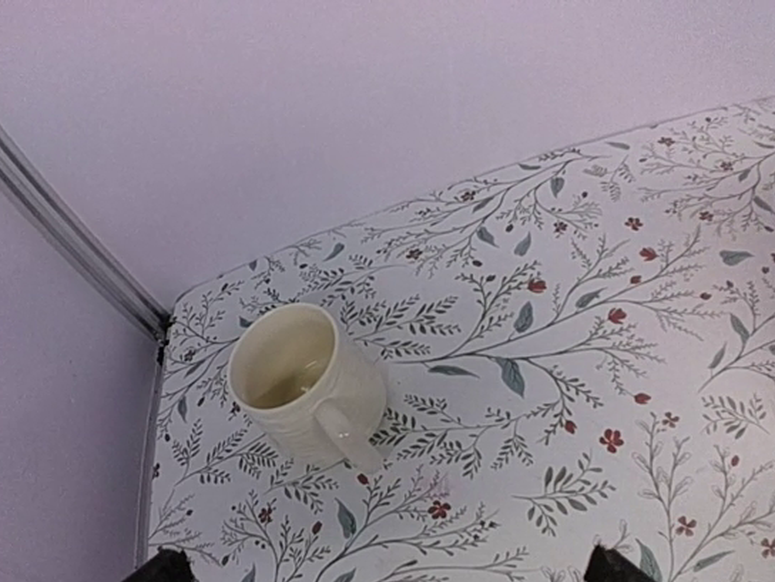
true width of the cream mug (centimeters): 8.6
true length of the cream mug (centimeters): 14.1
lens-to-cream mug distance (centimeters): 30.3
